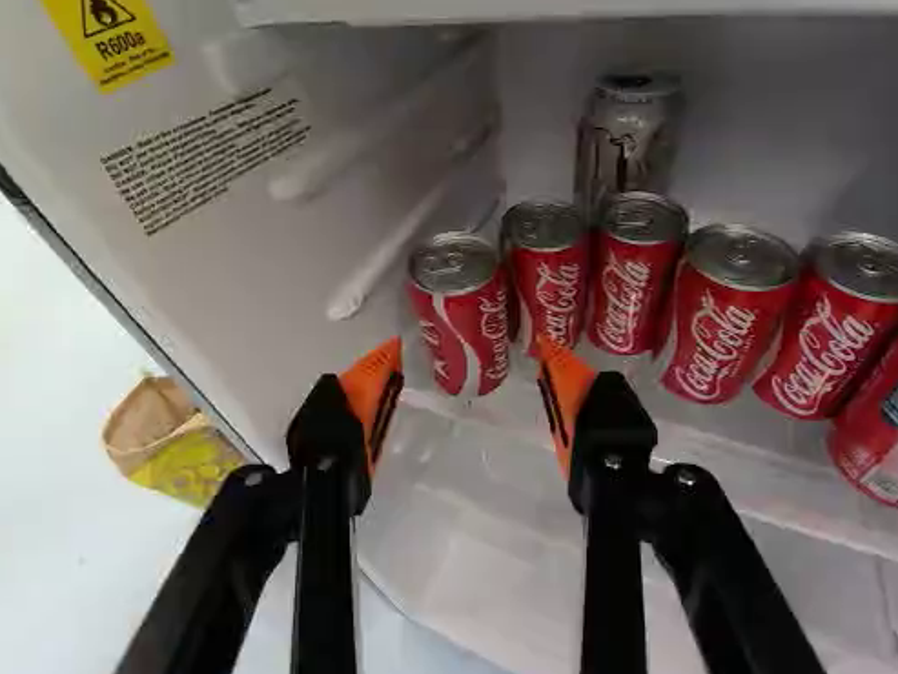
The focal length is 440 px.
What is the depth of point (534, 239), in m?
0.259
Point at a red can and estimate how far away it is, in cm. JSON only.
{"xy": [459, 314], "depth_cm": 24.2}
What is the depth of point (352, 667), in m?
0.080
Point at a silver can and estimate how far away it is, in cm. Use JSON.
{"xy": [627, 139], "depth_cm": 28.6}
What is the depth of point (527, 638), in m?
0.488
